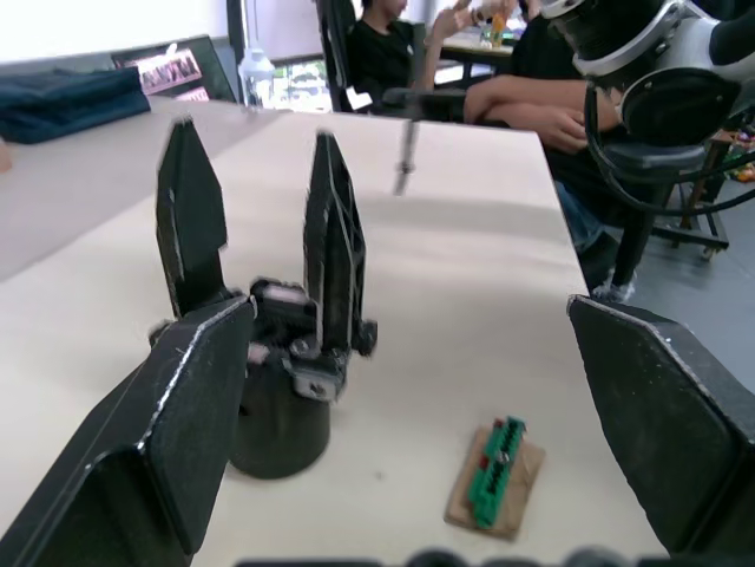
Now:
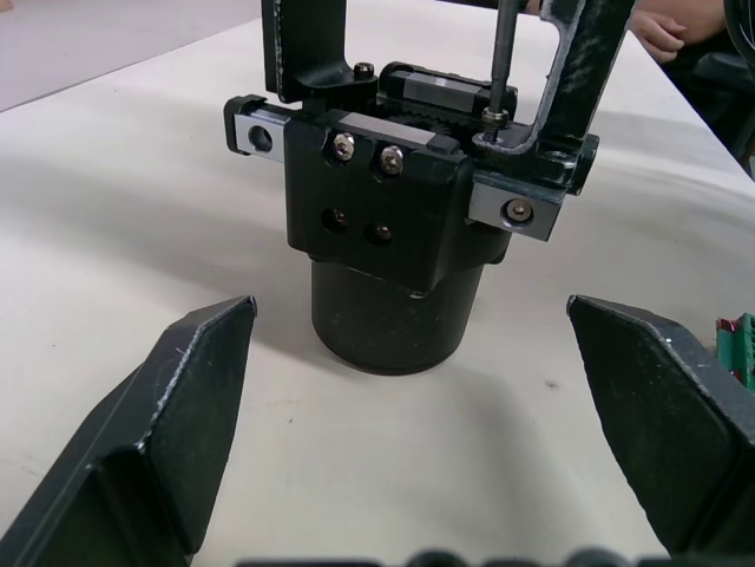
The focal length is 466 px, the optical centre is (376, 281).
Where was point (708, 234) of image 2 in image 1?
[529, 338]
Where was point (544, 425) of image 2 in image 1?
[371, 504]
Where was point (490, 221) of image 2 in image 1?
[304, 398]
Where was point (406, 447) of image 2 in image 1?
[281, 527]
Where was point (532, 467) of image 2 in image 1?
[358, 532]
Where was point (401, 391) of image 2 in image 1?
[283, 489]
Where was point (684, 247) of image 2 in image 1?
[508, 353]
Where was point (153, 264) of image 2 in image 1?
hidden
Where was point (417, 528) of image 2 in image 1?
out of view
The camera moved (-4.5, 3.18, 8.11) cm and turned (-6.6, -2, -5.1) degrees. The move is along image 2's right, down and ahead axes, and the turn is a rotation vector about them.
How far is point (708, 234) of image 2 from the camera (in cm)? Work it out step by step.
Same point in image 1: (529, 338)
Lens distortion: small
With the camera's turn undone = (529, 338) rotated by (6.6, 2, 5.1) degrees = (542, 299)
Parallax in x = 542 − 708 = -166 px
Pixels from centre = 542 − 376 = 166 px
Depth = (focal length × move right − pixels from centre × move ahead) ÷ parallax = (466 × (-4.5) − 166 × 8.11) ÷ (-166) = (-2097 − 1346.26) ÷ (-166) = -3443.26 ÷ (-166) = 20.7 cm
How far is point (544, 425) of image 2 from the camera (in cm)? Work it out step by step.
Same point in image 1: (371, 504)
Lens distortion: small
With the camera's turn undone = (371, 504) rotated by (6.6, 2, 5.1) degrees = (371, 441)
Parallax in x = 371 − 544 = -173 px
Pixels from centre = 371 − 376 = -5 px
Depth = (focal length × move right − pixels from centre × move ahead) ÷ parallax = (466 × (-4.5) − (-5) × 8.11) ÷ (-173) = (-2097 − (-40.55)) ÷ (-173) = -2056.45 ÷ (-173) = 11.9 cm
